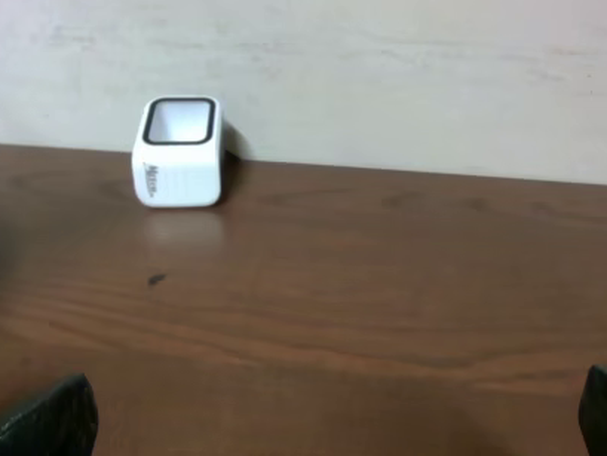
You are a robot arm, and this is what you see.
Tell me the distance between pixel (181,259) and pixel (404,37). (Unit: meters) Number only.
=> 0.333
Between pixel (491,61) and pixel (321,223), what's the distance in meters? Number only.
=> 0.261
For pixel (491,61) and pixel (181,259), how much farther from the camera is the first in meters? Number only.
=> 0.086
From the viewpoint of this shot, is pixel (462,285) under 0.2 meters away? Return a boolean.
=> false
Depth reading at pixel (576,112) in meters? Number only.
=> 0.529
